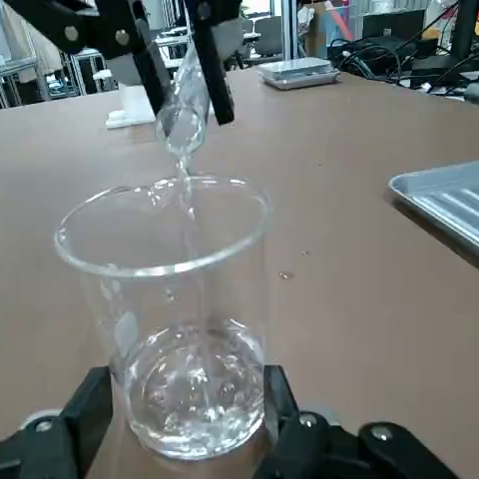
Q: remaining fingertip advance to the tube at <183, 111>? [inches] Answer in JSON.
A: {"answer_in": 1.5}
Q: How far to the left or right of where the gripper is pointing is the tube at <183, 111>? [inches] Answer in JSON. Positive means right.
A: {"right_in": -0.2}
